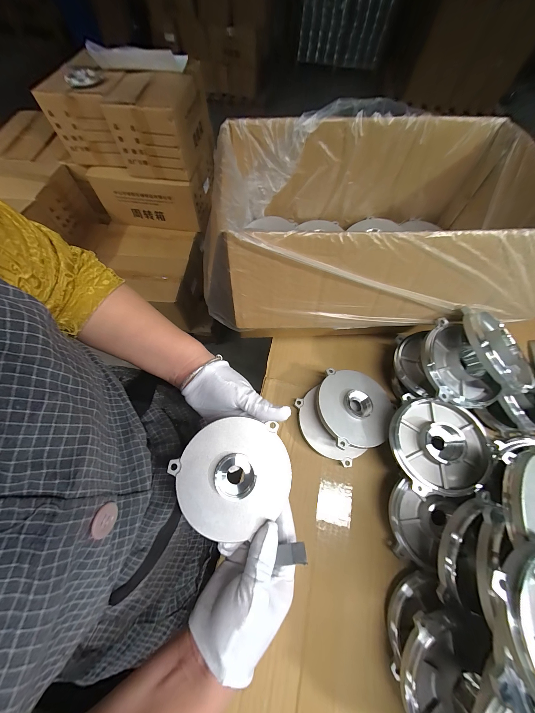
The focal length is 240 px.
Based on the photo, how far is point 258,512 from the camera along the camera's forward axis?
0.233 metres

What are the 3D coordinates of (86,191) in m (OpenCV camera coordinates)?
(-0.783, -0.711, 1.026)

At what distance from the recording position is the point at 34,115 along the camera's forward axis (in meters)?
1.028

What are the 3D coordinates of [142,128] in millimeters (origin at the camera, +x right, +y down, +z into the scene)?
(-403, -734, 763)

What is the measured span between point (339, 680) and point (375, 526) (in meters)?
0.153

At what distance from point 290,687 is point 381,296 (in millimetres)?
453

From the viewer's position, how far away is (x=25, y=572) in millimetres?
118

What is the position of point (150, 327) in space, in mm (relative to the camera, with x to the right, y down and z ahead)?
(-134, -33, 272)

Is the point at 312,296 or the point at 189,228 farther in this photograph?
the point at 189,228

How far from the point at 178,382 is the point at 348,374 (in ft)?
0.797

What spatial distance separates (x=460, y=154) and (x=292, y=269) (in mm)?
420

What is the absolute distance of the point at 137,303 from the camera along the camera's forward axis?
28.2 centimetres

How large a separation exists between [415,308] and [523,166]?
298 mm

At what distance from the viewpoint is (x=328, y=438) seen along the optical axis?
345mm

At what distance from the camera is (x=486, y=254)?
26.9cm

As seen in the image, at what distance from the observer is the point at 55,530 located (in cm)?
12.5

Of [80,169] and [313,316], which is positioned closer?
[313,316]

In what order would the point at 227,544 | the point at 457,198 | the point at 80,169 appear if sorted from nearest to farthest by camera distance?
the point at 227,544
the point at 457,198
the point at 80,169

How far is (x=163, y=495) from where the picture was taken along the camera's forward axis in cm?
25.0

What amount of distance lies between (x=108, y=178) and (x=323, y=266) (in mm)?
1130

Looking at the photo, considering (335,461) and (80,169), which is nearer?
(335,461)

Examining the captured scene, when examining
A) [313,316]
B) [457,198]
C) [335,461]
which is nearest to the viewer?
[313,316]

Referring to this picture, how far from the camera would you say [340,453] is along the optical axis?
1.103 ft
